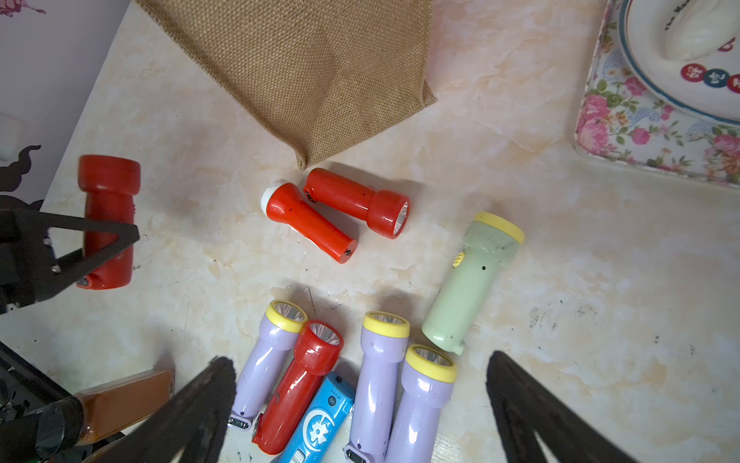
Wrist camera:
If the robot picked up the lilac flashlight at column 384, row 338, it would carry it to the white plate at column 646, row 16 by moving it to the right in the frame.
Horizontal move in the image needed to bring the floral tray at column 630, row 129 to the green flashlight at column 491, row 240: left.
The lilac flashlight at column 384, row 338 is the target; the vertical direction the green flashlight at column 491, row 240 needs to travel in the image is down.
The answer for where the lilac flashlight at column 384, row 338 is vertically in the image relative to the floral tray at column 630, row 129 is down.
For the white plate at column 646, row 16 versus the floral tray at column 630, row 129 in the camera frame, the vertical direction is up.
